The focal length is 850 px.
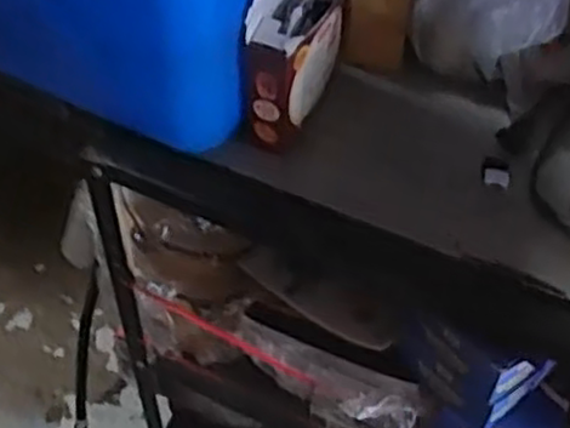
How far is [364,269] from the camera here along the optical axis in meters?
0.876

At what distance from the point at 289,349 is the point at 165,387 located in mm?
397

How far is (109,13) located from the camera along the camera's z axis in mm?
712

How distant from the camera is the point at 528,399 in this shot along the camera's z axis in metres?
0.873

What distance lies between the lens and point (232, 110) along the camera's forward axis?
0.781 metres

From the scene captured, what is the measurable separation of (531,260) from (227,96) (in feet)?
0.995

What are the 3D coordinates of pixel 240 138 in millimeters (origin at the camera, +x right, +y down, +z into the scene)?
(-41, -70, 803)

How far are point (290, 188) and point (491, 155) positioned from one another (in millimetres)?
198

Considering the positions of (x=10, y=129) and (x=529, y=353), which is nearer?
(x=529, y=353)

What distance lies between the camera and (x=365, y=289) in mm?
894

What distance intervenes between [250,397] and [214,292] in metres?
0.189

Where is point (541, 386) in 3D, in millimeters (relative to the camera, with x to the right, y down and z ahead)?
(268, 180, 872)

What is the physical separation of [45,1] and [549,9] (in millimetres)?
438

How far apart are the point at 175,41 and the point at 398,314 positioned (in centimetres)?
35.2

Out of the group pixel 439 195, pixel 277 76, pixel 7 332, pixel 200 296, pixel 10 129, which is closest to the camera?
pixel 277 76

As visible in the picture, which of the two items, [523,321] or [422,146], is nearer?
[523,321]

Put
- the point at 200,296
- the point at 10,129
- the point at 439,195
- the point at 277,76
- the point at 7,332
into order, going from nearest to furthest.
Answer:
the point at 277,76 → the point at 439,195 → the point at 200,296 → the point at 7,332 → the point at 10,129

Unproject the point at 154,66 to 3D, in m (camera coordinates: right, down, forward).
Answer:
(-0.111, -0.126, 0.746)

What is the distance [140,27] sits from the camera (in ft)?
2.341

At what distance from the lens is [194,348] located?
3.487 ft

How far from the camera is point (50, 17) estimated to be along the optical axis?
74.6 centimetres

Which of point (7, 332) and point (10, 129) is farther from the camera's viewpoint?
point (10, 129)

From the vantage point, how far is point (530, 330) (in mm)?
742
